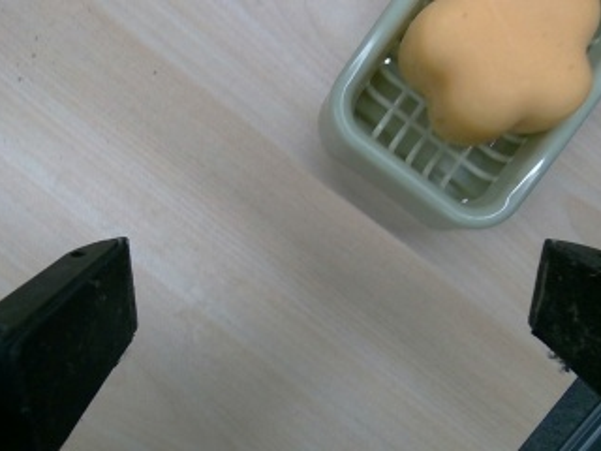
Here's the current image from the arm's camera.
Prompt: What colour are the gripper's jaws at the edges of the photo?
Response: The gripper's jaws are black.

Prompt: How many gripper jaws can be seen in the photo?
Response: Two jaws

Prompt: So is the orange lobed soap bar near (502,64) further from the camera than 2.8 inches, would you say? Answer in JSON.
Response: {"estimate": true}

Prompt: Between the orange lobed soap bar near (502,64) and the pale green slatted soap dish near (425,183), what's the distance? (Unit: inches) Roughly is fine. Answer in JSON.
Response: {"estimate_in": 2}

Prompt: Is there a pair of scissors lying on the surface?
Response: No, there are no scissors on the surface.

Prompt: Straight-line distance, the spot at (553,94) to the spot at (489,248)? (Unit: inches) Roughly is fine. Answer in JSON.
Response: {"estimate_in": 3}

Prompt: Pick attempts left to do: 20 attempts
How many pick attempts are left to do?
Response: There are 20 pick attempts left to do.

